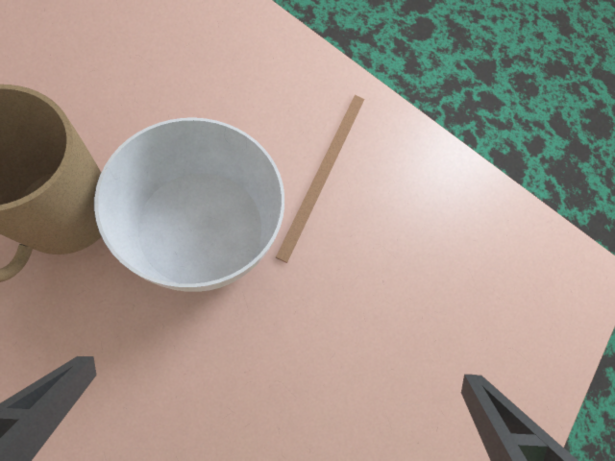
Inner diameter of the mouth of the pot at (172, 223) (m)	0.14 meters
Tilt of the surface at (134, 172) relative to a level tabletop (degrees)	81°
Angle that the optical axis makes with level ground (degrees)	69°
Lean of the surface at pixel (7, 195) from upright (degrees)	3°
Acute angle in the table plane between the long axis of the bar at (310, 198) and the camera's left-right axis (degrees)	66°
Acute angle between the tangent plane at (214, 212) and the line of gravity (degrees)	90°
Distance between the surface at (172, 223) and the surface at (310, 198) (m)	0.14 meters
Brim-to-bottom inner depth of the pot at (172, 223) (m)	0.07 meters
